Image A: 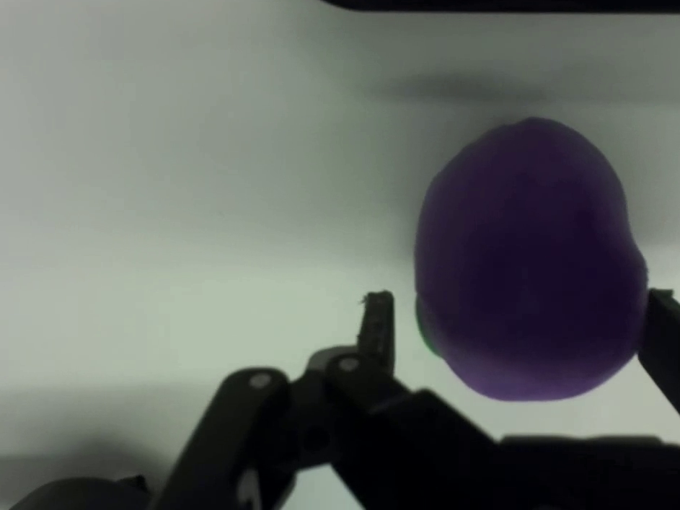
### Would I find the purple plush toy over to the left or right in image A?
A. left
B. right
B. right

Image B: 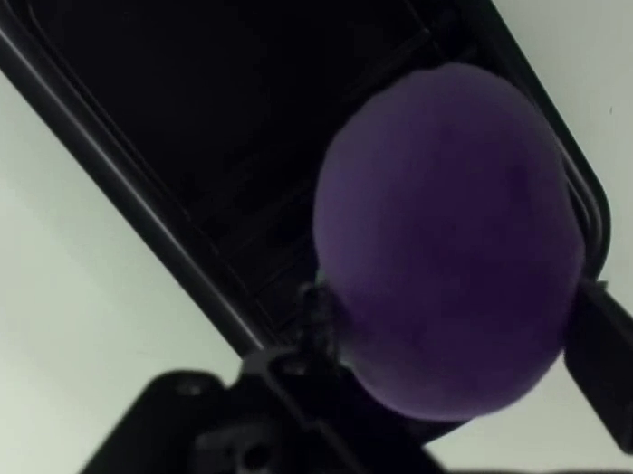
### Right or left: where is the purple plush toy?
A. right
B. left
A. right

